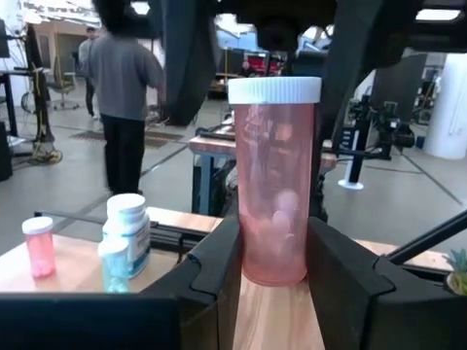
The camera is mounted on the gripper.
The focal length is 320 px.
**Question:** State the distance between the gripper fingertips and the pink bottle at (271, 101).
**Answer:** About 46 mm.

